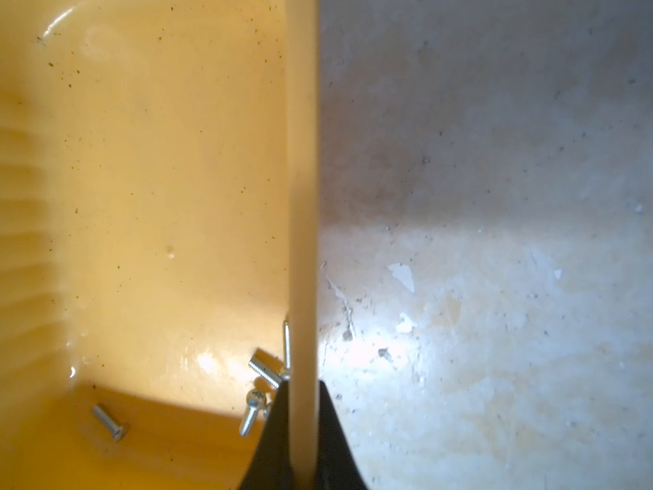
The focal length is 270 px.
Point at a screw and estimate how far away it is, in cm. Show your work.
Position in the image: (118, 429)
Edges: (92, 406), (123, 437)
Size in the image = √((123 − 92)² + (437 − 406)²) = 44 px
Actual size ≈ 2.9 cm
Distance from the camera = focal length × actual size / size in the image = 270 × 2.9 / 44 = 17.8 cm
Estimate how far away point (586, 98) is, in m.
0.13
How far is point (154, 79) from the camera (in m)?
0.15
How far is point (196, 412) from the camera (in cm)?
18.7
